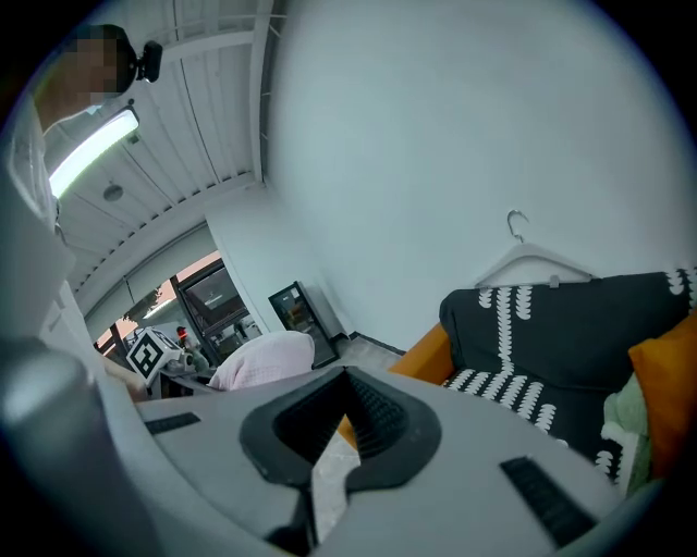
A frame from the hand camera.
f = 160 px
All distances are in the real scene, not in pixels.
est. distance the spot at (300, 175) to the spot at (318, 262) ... 0.97 m
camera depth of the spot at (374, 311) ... 1.34 m
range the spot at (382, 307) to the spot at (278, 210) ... 1.93 m
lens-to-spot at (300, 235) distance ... 2.15 m
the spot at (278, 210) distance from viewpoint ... 2.09 m
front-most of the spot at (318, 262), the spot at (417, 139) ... the spot at (417, 139)
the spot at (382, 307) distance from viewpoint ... 1.20 m
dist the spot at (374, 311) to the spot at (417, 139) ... 1.17 m
